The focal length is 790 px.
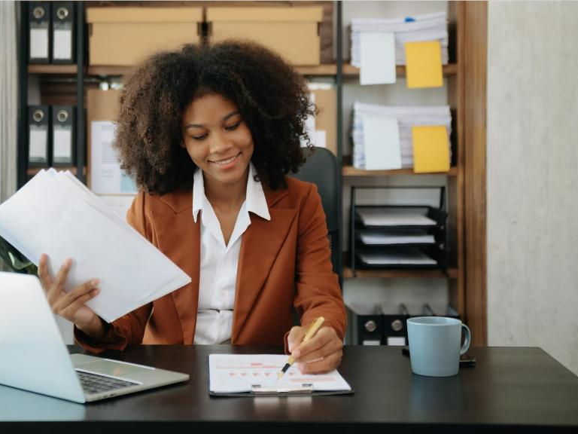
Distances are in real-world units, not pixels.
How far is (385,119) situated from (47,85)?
1.29 metres

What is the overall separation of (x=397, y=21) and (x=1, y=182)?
4.82 ft

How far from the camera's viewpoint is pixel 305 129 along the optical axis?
5.44 ft

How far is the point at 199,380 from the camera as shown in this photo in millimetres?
965

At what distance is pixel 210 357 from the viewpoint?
3.59 ft

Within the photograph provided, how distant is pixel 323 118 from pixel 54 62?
3.19 ft

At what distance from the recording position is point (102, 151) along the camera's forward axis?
9.18 feet

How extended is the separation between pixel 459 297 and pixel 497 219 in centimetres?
37

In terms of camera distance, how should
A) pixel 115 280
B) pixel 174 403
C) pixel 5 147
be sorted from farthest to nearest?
pixel 5 147, pixel 115 280, pixel 174 403

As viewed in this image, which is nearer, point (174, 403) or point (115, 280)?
point (174, 403)

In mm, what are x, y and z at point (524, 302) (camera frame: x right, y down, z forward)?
(777, 284, 2731)

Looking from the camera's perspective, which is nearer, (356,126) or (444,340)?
(444,340)

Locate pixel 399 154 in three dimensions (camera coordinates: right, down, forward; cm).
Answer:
(38, -22, 281)

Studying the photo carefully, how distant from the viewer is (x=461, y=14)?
2.85 metres

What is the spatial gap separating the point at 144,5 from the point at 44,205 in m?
2.19

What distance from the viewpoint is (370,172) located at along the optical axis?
111 inches

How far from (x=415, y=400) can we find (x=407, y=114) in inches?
80.9

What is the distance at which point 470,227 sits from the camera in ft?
9.28

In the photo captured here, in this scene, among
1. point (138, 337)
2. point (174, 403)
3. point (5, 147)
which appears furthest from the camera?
point (5, 147)

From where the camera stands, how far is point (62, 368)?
0.82 m

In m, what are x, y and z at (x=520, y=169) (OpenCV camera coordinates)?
(0.75, -0.16, 2.70)

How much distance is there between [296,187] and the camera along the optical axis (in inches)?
61.0

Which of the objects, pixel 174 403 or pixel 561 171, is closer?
pixel 174 403
